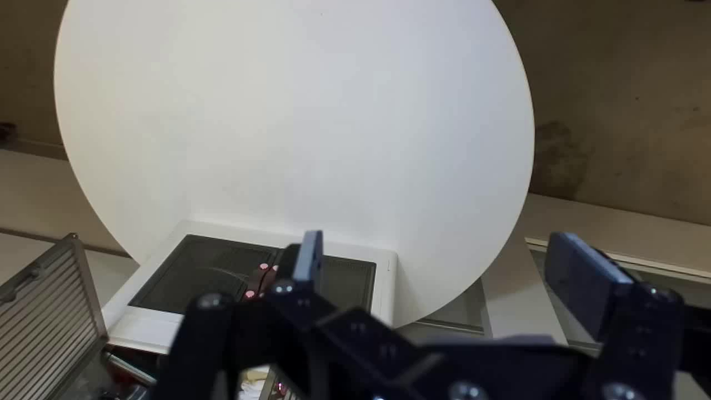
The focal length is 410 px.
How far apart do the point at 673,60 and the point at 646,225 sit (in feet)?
1.79

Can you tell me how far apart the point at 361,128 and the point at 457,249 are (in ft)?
1.03

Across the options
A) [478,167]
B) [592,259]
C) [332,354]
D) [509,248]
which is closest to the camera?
[332,354]

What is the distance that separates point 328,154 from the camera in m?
0.75

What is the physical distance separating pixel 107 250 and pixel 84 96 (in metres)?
0.65

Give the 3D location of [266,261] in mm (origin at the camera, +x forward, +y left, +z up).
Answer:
(792, 172, -121)

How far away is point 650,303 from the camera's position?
113 mm

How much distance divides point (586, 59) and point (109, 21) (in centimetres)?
124.1

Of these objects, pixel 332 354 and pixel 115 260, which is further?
pixel 115 260

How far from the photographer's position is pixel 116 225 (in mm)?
910

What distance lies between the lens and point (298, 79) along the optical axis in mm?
689

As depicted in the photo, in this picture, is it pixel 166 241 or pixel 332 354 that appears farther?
pixel 166 241

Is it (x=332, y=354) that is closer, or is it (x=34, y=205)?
(x=332, y=354)

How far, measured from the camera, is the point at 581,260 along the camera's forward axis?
0.446 feet

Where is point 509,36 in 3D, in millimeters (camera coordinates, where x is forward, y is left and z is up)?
(617, -233, 247)

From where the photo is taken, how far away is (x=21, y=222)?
1.32 m

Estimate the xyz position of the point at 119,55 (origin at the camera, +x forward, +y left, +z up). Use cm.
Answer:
(71.1, 41.0, 25.2)

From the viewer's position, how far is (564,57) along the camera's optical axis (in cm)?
123.7

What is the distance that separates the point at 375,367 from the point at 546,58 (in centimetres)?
138.5

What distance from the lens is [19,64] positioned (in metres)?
1.61

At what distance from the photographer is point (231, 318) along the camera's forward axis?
0.325ft

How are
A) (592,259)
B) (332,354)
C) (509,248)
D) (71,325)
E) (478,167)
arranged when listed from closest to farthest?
(332,354)
(592,259)
(71,325)
(478,167)
(509,248)

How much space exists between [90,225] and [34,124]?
0.75 m
